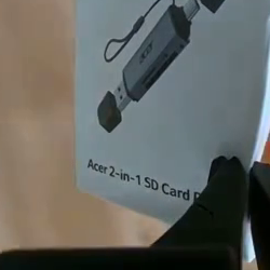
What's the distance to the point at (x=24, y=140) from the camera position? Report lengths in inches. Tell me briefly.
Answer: 9 in from the camera.
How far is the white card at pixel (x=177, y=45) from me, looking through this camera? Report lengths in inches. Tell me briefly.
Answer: Around 4 in.
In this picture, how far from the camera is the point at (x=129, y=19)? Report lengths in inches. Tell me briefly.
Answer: The camera is 4 in from the point at (x=129, y=19).
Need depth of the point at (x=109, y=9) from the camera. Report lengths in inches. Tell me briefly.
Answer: Its depth is about 5 in.
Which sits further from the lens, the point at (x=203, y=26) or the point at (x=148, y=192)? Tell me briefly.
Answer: The point at (x=148, y=192) lies farther out.
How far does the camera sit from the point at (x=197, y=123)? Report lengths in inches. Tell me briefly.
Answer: 4 in from the camera.
